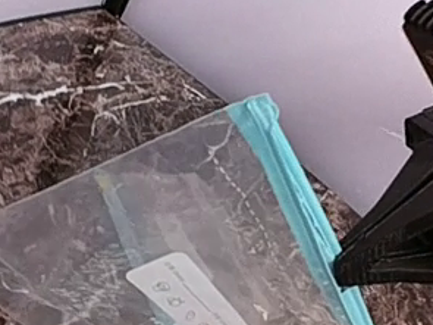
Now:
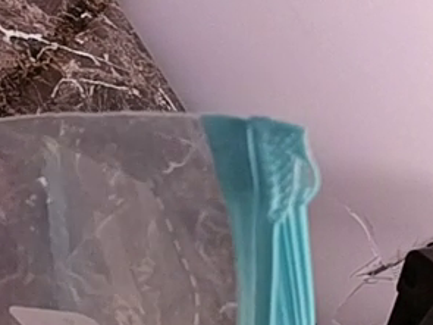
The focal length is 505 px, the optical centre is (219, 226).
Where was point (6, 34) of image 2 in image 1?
[36, 99]
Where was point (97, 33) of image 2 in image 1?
[113, 60]
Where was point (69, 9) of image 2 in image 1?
[82, 50]
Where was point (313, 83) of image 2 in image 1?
[315, 30]
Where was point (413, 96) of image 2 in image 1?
hidden
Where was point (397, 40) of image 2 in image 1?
out of view
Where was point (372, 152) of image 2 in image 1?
[388, 73]
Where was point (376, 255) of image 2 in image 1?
hidden
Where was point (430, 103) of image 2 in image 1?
hidden
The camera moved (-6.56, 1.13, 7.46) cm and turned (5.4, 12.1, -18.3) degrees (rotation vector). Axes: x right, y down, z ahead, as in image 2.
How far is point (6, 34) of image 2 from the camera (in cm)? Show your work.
Match in image 1: (36, 99)
Lens distortion: too large to triangulate
Depth ≈ 42.4 cm
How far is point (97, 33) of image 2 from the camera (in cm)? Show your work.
Match in image 1: (113, 60)
Lens distortion: too large to triangulate
Depth ≈ 58.2 cm
